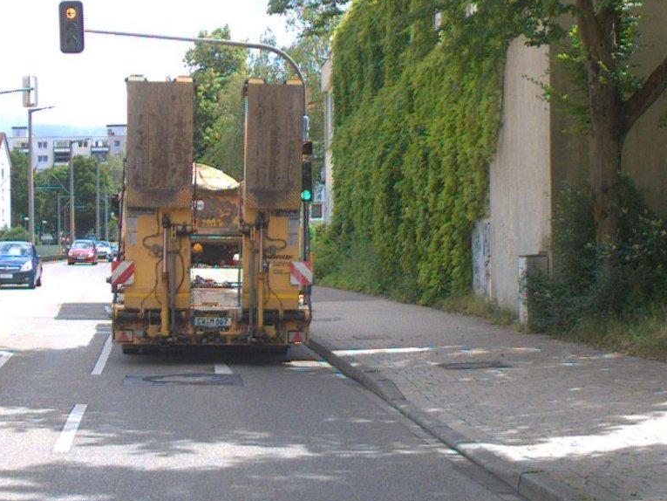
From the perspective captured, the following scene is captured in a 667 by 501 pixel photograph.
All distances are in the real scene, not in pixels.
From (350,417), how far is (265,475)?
10.9 feet

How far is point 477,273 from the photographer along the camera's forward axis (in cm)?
2747

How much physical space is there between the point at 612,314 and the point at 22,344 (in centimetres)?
869

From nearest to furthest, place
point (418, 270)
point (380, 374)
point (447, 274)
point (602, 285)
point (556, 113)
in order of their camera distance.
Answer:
point (380, 374) → point (602, 285) → point (556, 113) → point (447, 274) → point (418, 270)

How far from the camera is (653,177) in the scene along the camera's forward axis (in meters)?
21.1

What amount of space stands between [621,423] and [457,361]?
17.6 feet

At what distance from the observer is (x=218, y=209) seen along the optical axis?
28.5m

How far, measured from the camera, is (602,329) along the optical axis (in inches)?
742

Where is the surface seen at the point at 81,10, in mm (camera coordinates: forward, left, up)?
(29230, 5285, 4801)

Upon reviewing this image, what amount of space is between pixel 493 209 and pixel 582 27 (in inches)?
252

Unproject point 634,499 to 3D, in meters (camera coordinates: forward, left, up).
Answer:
(8.10, -1.70, -1.34)

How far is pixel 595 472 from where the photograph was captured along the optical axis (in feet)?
29.9

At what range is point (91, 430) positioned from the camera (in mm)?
11755

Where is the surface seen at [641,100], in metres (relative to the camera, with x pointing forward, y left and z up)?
(19.52, -4.20, 1.95)

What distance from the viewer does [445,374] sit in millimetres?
15401

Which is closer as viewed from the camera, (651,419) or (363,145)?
(651,419)

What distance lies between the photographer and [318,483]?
9.31 metres

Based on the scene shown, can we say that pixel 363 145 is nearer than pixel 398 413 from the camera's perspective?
No

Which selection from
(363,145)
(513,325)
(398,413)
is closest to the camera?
(398,413)

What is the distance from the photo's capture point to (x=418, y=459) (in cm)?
1043

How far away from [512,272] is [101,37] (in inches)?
425

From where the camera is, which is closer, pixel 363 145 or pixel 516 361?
pixel 516 361

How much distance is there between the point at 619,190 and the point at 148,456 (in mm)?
10919
